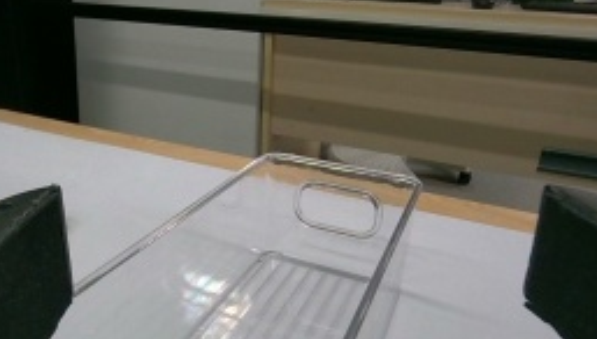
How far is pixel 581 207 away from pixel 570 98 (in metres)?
1.389

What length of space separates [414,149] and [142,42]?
95.3 cm

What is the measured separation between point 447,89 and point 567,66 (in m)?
0.283

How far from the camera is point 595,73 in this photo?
127.2 centimetres

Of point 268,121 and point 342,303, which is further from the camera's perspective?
point 268,121

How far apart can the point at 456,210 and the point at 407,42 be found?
2.236 feet

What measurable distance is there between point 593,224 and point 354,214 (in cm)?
23.4

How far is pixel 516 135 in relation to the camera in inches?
54.53

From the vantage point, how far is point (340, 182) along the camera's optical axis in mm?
310

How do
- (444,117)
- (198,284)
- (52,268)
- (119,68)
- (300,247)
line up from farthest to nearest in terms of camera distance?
(119,68) > (444,117) > (300,247) > (198,284) > (52,268)

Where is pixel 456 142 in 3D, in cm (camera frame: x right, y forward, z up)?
(43.6, 144.8, 7.4)

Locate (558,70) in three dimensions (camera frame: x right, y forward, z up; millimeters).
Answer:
(637, 1299, 243)

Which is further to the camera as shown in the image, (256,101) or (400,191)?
(256,101)

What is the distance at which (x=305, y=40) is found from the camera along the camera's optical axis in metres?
1.502

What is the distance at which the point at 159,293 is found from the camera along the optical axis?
0.228 metres

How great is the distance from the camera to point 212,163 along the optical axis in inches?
22.25

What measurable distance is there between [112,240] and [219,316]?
0.117m

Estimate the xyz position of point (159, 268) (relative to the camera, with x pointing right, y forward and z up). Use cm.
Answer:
(-6.3, 22.3, -4.5)

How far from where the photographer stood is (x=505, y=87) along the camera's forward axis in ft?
4.437

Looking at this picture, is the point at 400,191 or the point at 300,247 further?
the point at 300,247

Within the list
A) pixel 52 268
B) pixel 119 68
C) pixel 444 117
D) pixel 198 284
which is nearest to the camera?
pixel 52 268

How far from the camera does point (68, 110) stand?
1.593 meters

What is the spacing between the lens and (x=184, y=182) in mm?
456
